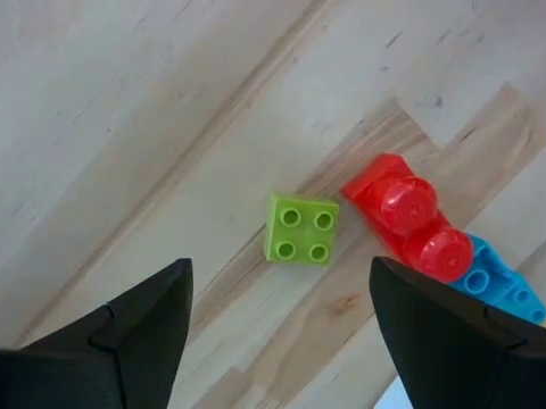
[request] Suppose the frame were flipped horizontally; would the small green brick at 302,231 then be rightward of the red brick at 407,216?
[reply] yes
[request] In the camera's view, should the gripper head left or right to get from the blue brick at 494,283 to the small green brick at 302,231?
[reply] left
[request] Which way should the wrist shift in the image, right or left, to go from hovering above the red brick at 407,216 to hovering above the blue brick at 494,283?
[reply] right
